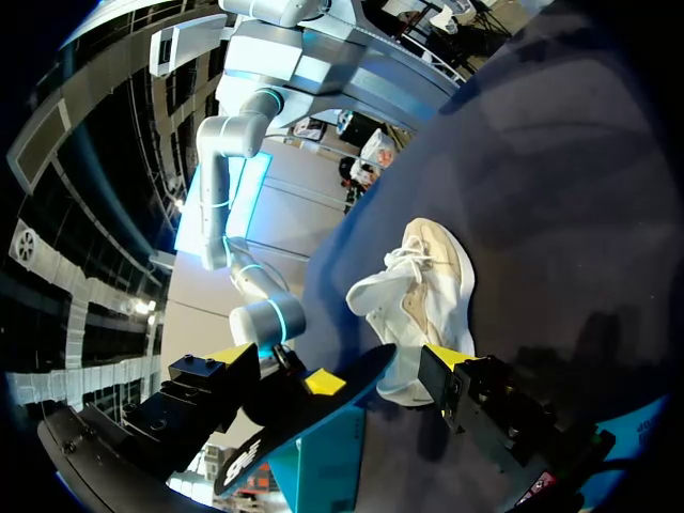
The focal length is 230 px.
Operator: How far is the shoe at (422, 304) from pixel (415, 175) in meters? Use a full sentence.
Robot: The real-world distance between the shoe at (422, 304) and pixel (415, 175) is approximately 0.355 meters.
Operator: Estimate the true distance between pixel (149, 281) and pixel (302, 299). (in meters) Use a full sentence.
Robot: The vector from pixel (149, 281) to pixel (302, 299) has a length of 6.506 meters.
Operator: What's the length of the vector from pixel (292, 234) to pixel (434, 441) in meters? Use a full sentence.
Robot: The distance separating pixel (292, 234) and pixel (434, 441) is roughly 2.418 meters.
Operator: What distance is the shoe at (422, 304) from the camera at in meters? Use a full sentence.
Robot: From where the picture was taken, the shoe at (422, 304) is about 0.243 meters away.
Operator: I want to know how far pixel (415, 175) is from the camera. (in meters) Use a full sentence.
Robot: The camera is separated from pixel (415, 175) by 0.481 meters.
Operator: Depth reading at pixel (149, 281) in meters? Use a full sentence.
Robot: The camera sees pixel (149, 281) at a depth of 4.816 meters.
